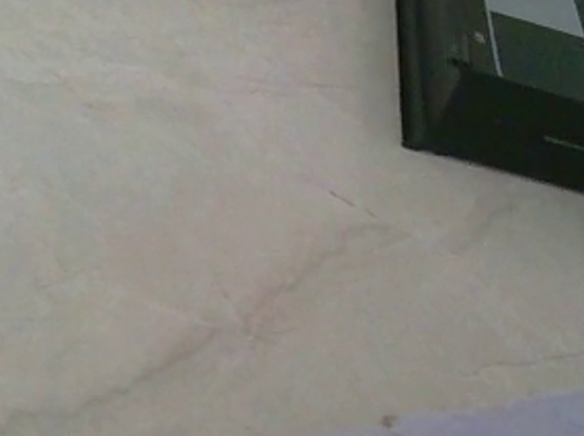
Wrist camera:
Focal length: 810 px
Estimate, in the real 3D scene, the distance from the spot at <29, 373> to the spot at <31, 189>.
0.064 m.
Quick one: depth of the spot at <560, 283>?
0.286 m.
Between the spot at <99, 385> and the spot at <31, 189>, which is nearer the lens?
The spot at <99, 385>.
Which has the larger depth value, the spot at <29, 373> or the spot at <33, 170>?
The spot at <33, 170>.
